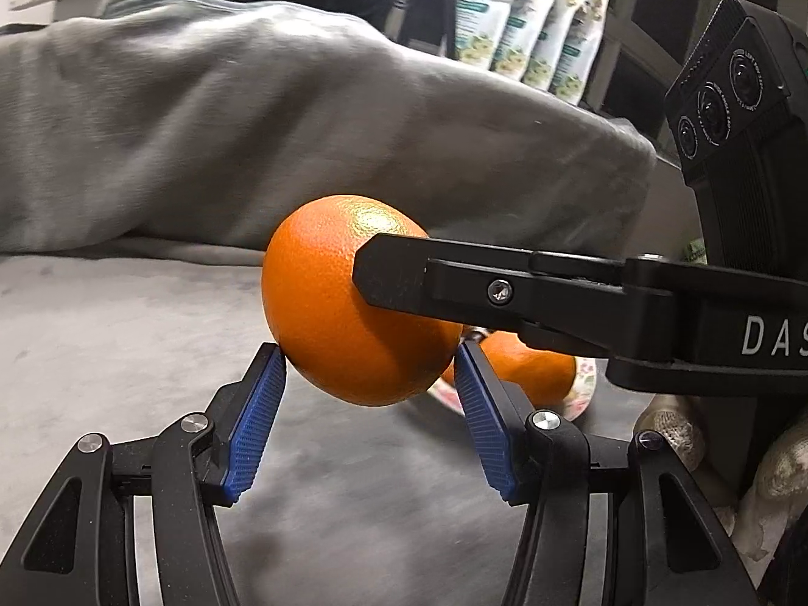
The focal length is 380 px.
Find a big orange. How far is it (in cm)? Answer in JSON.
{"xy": [365, 354], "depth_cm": 10.2}
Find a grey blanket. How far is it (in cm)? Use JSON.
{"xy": [189, 117], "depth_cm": 23.0}
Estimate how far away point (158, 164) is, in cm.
23.6
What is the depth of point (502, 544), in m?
0.15
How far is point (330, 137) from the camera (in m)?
0.28
